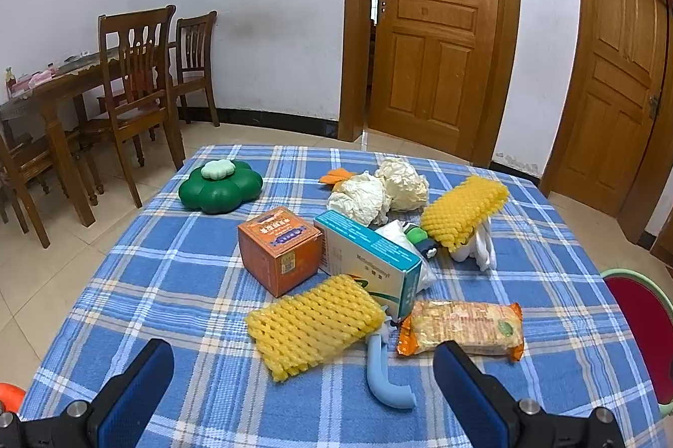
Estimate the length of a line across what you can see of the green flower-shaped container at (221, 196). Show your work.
True span: about 9.5 cm
Edges: (179, 197), (262, 179)
Span in the image = sqrt((262 - 179)^2 + (197 - 179)^2) = 85 px
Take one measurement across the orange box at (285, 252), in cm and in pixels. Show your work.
True span: about 6.0 cm
Edges: (261, 215), (303, 280)
Span in the image = sqrt((303 - 261)^2 + (280 - 215)^2) = 77 px
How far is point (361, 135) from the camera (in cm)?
200.4
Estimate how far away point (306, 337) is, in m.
0.193
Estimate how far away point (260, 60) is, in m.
1.799
